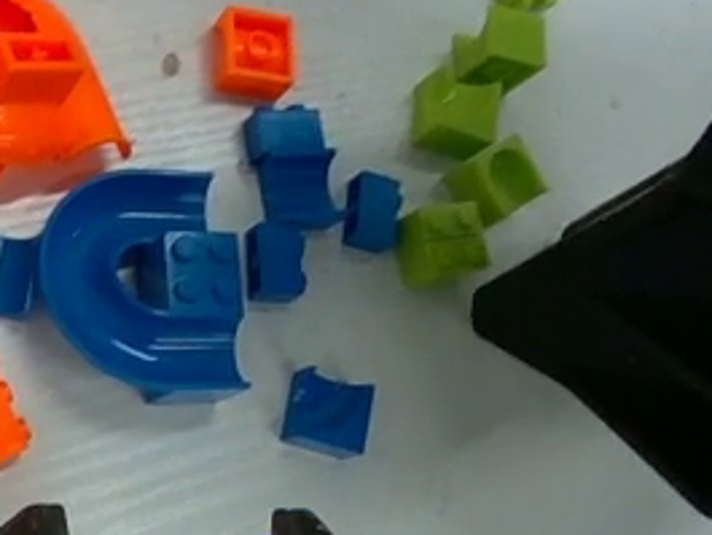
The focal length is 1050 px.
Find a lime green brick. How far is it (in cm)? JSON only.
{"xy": [441, 240], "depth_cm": 23.5}
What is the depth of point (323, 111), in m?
0.24
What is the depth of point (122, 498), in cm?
21.2
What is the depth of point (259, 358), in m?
0.23
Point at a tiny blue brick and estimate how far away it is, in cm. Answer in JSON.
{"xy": [329, 415], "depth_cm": 22.5}
